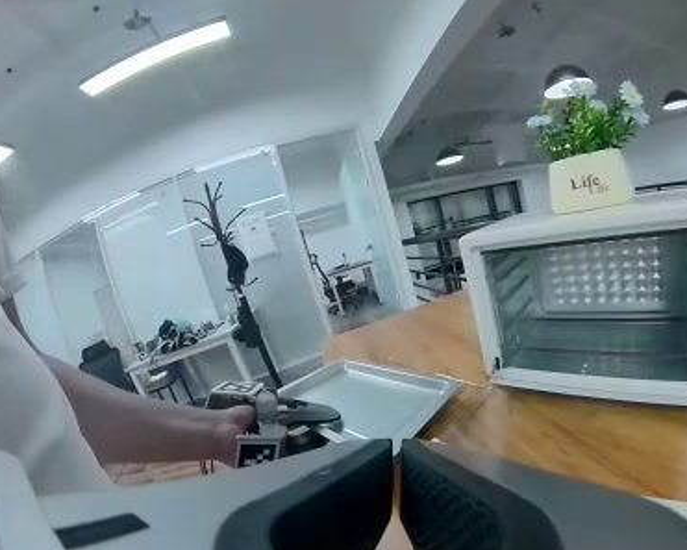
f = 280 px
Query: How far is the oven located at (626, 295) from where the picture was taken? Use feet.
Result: The depth is 1.3 ft.
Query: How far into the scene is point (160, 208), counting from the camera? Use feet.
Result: I'd say 9.7 ft.
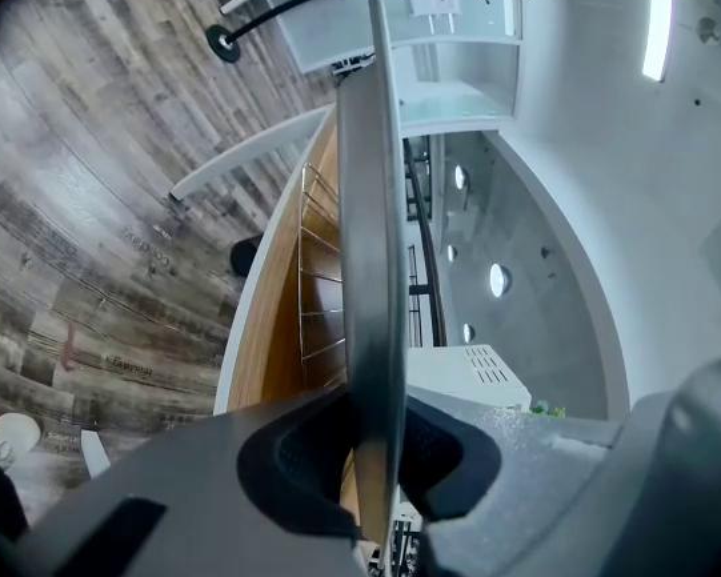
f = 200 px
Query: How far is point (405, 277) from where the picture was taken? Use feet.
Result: The depth is 0.2 ft.
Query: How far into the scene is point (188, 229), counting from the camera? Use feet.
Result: I'd say 2.3 ft.
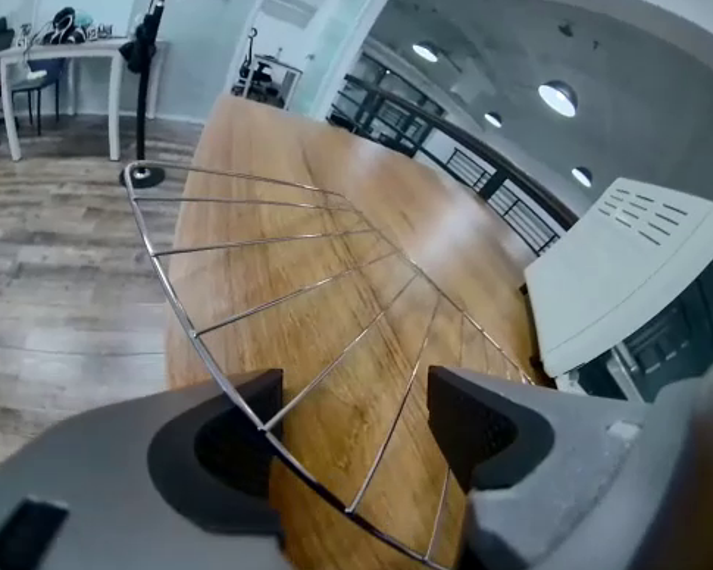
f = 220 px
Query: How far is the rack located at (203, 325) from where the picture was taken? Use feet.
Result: The depth is 0.4 ft.
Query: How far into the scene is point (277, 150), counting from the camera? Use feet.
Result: I'd say 0.9 ft.
